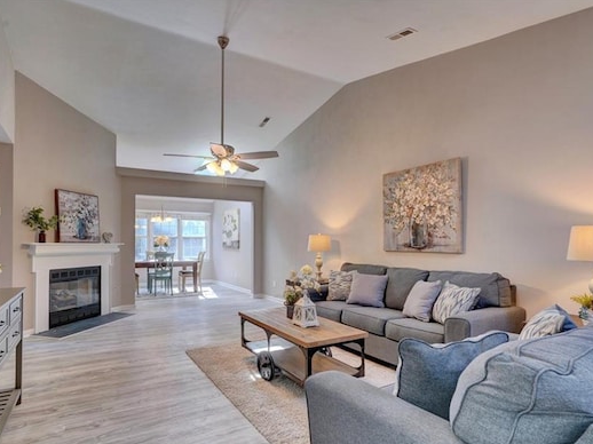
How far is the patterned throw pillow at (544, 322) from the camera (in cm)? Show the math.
Endpoints: (518, 337), (575, 322)
Real size ≈ 31.4 cm
Size in pixels = √((575 − 518)² + (337 − 322)²) = 59 px
Focal length ≈ 350 px
Distance from the camera = focal length × real size / size in pixels = 350 × 31.4 / 59 = 186.3 cm
